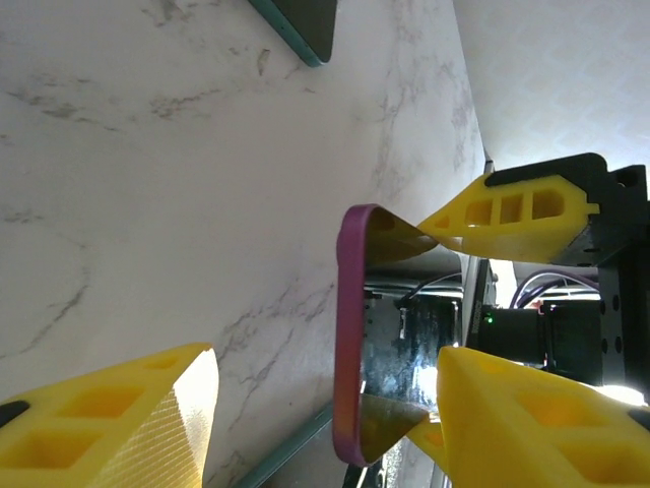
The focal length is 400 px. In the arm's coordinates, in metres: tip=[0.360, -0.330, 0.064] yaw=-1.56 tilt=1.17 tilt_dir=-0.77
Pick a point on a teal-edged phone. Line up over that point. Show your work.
Teal-edged phone: at (303, 22)
Spot straight below the gripper: (186, 354)
Error right in the picture ≈ 0.039 m
Error up in the picture ≈ 0.140 m
Picture right, in the arm's axes = (cos(yaw), sin(yaw)) = (cos(-1.56), sin(-1.56)) = (0.011, -1.000)
Picture up, in the arm's axes = (-sin(yaw), cos(yaw)) = (1.000, 0.011)
Move = error right × picture right + error up × picture up = 0.039 × (0.011, -1.000) + 0.140 × (1.000, 0.011) = (0.140, -0.037) m
Target = tip + move = (0.360, -0.330) + (0.140, -0.037) = (0.500, -0.367) m
Length of the move = √(0.140² + (-0.037)²) = 0.145 m
Lined up to begin with (within 0.02 m)? 0.145 ≥ 0.02, so no
